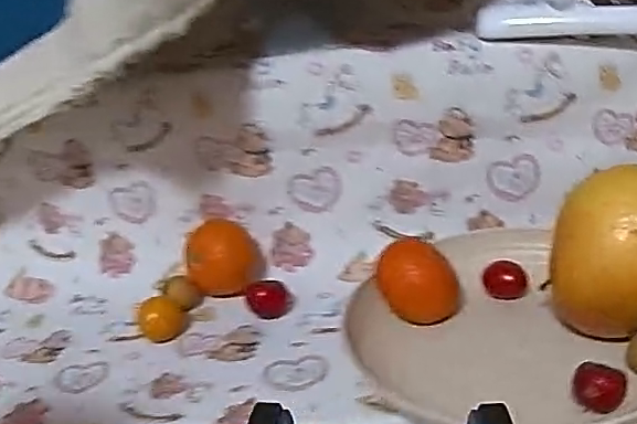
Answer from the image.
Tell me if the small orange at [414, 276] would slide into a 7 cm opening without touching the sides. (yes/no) Yes.
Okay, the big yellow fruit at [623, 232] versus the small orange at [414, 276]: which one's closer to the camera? big yellow fruit
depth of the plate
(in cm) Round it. 35
